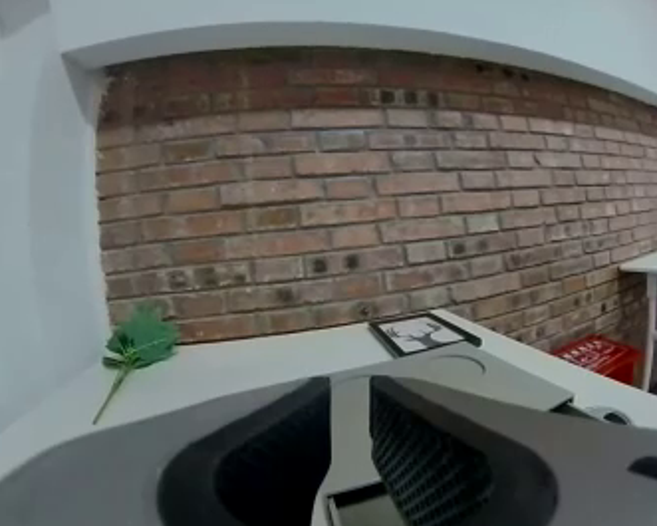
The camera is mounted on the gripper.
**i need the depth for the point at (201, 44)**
I'd estimate 53.4 cm.

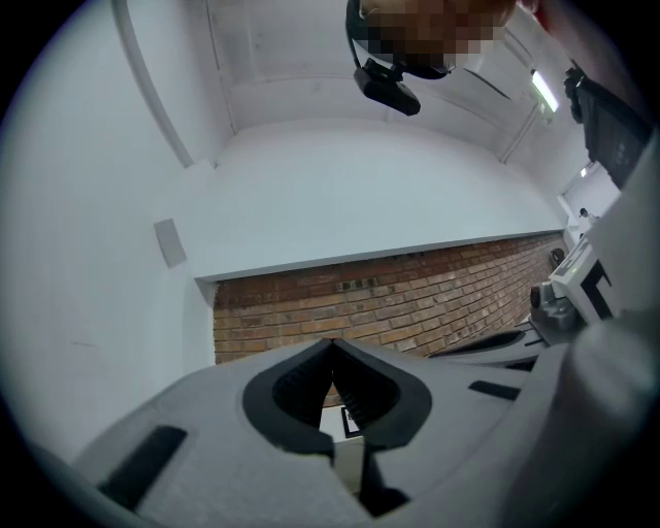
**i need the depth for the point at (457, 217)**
I'd estimate 82.2 cm.

